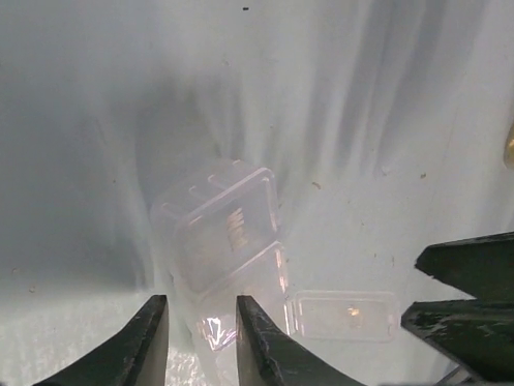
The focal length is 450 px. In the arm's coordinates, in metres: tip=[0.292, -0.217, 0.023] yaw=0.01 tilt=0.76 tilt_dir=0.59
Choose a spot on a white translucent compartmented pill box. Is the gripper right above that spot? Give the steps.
White translucent compartmented pill box: at (219, 247)
Spot straight below the gripper: (201, 305)
Offset right in the picture: about 0.005 m
Offset up in the picture: about 0.022 m
Picture right, in the arm's axes = (cos(yaw), sin(yaw)) = (cos(0.01), sin(0.01)) = (1.000, 0.010)
Picture up, in the arm's axes = (-sin(yaw), cos(yaw)) = (-0.010, 1.000)
Move = offset right * picture right + offset up * picture up = 0.005 * (1.000, 0.010) + 0.022 * (-0.010, 1.000) = (0.005, 0.022) m
Goal = tip + move = (0.292, -0.217) + (0.005, 0.022) = (0.297, -0.195) m
Length of the move = sqrt(0.005^2 + 0.022^2) = 0.023 m
Lined up (within 0.02 m)? 0.023 >= 0.02, so no
